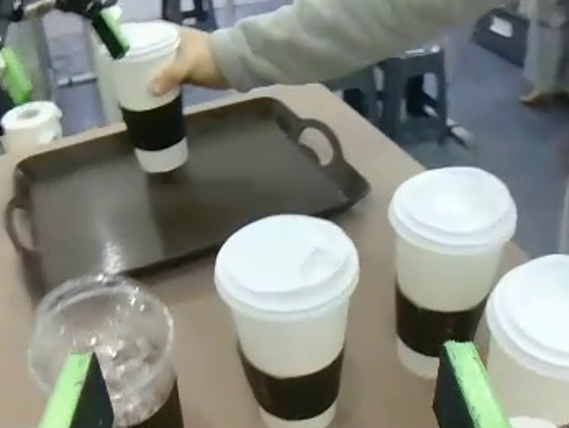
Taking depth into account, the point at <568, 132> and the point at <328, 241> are two hundred fifty-four centimetres apart.
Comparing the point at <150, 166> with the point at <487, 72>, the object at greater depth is the point at <487, 72>.
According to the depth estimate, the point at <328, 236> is thirty-seven centimetres from the camera.
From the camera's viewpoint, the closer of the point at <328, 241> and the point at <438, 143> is the point at <328, 241>.
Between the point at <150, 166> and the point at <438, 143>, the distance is one hundred ninety-six centimetres.
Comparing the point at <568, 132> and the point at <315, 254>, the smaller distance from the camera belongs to the point at <315, 254>.
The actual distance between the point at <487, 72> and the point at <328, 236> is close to three hundred two centimetres.
